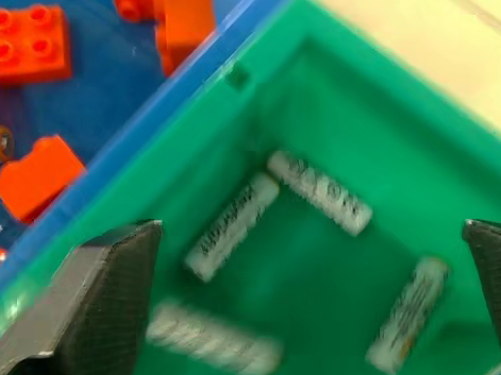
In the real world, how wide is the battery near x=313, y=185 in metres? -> 0.014
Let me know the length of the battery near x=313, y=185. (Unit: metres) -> 0.050
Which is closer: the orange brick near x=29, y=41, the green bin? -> green bin
